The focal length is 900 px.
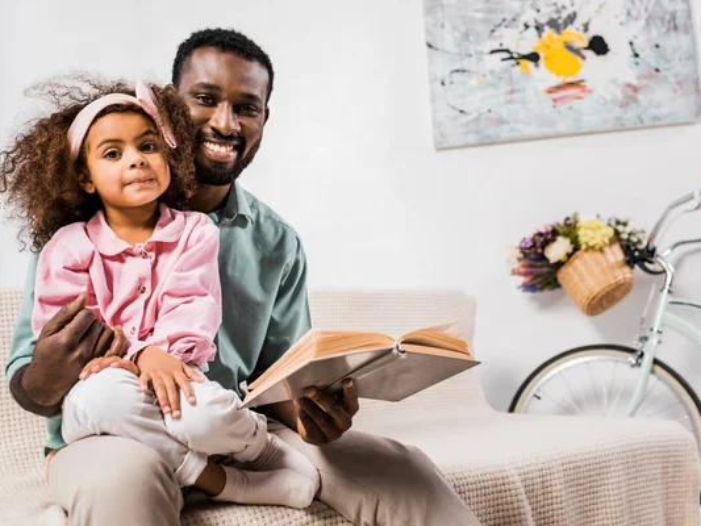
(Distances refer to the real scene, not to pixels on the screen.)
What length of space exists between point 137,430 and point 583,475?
973 millimetres

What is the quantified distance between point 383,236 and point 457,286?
312 mm

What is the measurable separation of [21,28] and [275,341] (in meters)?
2.30

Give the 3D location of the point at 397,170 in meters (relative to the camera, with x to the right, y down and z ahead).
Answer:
(0.17, -0.32, 3.15)

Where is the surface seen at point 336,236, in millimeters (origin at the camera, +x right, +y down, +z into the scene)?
(-51, -95, 3170)

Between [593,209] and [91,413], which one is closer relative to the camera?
[91,413]

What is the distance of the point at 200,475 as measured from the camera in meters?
1.06

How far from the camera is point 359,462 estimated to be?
1.19 metres

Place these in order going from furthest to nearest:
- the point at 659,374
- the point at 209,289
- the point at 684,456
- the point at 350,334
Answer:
the point at 659,374
the point at 684,456
the point at 209,289
the point at 350,334

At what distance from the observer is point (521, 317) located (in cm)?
302

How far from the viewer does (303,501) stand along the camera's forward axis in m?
1.15

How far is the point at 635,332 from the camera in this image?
2947 millimetres

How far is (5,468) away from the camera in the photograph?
1.60 meters

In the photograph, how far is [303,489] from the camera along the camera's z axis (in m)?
1.15

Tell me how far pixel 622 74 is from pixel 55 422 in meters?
2.43

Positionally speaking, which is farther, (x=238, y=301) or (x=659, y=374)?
(x=659, y=374)

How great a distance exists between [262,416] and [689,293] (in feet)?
6.77

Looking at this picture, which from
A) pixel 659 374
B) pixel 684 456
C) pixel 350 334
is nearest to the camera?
pixel 350 334

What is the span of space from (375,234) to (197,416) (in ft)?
7.15

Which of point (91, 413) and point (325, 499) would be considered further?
point (325, 499)

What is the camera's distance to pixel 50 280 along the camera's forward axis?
112cm

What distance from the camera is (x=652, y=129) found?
2.99 metres

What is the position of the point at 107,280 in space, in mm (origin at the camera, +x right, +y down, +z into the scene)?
(-311, 23, 1145)
